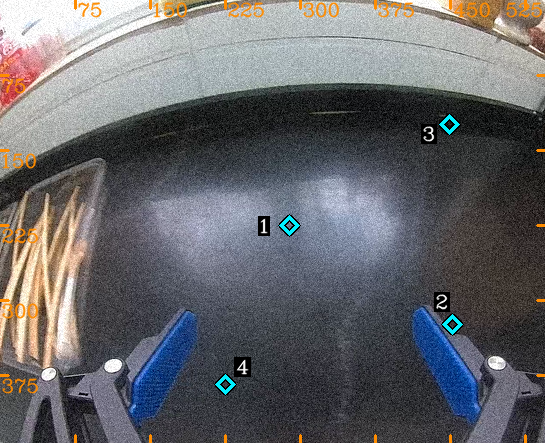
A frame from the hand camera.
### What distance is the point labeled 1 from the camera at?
~26.5 centimeters

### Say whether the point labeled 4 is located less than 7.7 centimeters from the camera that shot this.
nope

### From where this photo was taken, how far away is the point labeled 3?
~34.3 centimeters

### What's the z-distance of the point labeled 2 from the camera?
~19.2 centimeters

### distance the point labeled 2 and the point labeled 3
~32.1 centimeters

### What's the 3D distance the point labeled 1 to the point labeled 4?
~16.1 centimeters

